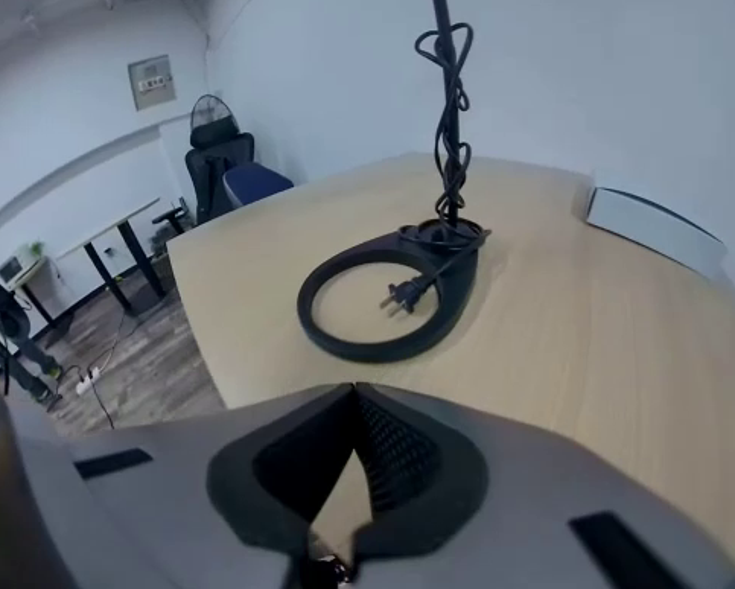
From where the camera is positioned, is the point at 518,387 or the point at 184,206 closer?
the point at 518,387

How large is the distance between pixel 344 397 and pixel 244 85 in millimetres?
2486

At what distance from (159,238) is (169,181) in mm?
657

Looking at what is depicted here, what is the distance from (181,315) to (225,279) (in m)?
1.620

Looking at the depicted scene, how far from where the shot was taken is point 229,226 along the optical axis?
432 millimetres

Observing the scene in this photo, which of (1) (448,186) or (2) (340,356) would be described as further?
(1) (448,186)

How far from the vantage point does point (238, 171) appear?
2.843 ft

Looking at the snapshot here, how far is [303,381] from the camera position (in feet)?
0.509

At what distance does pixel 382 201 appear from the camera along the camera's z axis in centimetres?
42.1

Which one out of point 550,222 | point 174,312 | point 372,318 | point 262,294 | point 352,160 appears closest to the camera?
point 372,318

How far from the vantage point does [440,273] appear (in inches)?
8.02

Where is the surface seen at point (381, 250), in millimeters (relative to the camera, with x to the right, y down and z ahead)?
(15, -48, 247)

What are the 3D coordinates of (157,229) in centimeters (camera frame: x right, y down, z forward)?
(-227.7, -66.8, 188.3)

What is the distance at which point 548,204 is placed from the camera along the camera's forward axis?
1.147 ft

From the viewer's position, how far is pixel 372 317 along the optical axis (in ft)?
0.642

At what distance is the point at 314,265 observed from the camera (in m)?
0.268

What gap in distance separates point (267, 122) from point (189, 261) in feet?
6.046

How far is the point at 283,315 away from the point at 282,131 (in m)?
1.840

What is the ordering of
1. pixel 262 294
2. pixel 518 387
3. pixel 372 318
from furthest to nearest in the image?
1. pixel 262 294
2. pixel 372 318
3. pixel 518 387

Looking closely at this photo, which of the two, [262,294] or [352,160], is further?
[352,160]

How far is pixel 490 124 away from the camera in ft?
2.164

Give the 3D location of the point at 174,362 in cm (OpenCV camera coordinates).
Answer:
(-110.9, 42.0, 107.2)

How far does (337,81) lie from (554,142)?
1.083 meters
